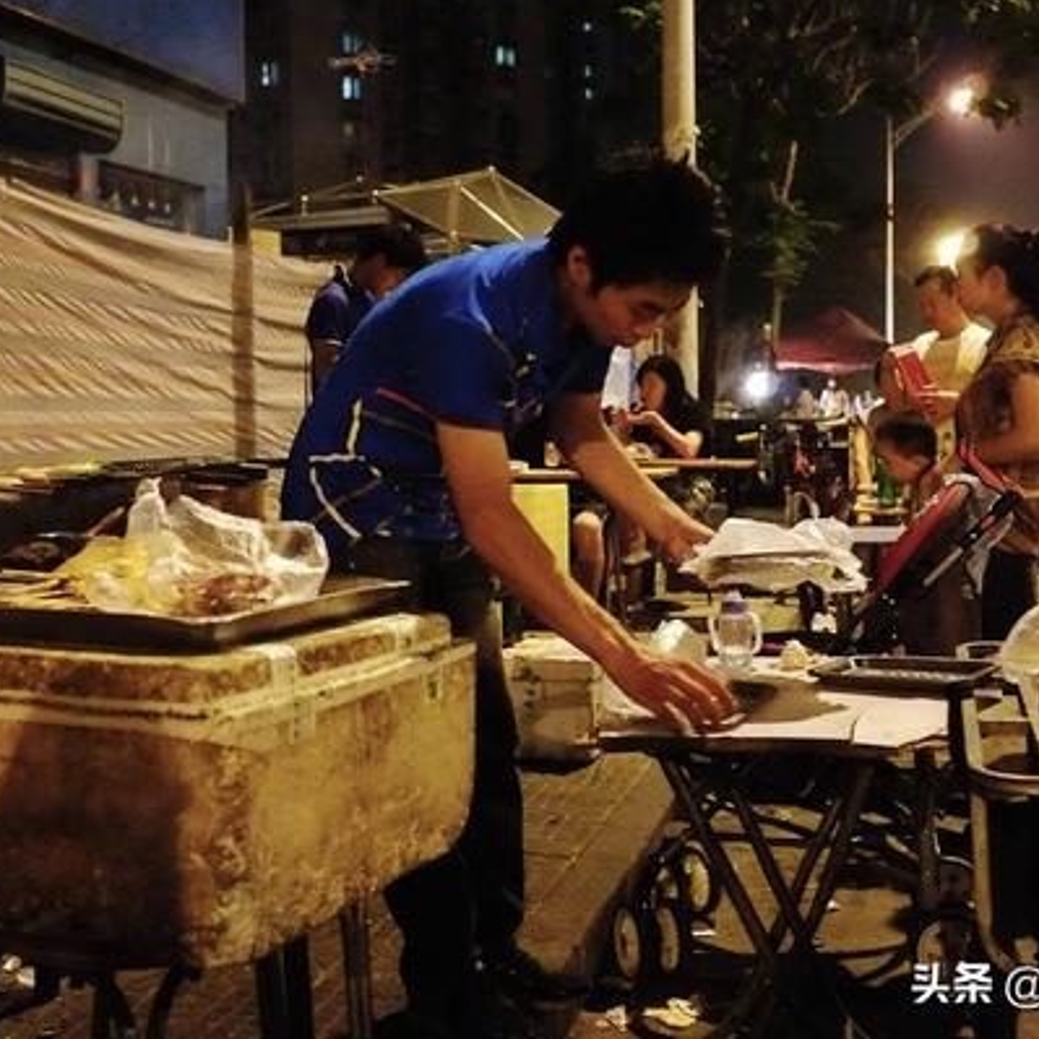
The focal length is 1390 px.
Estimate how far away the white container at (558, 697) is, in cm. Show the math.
Opposite edges: (553, 635), (553, 761)
Physical span ~ 30.8 cm
Span in the image = 761 - 635 = 126 px
Distance from the camera = focal length * physical span / span in the image = 1390 * 30.8 / 126 = 339.8 cm
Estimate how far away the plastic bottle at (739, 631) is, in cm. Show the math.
Opposite edges: (727, 591), (744, 671)
Physical span ~ 21.8 cm
Span in the image = sqrt((744 - 727)**2 + (671 - 591)**2) = 82 px
Distance from the camera = focal length * physical span / span in the image = 1390 * 21.8 / 82 = 369.5 cm
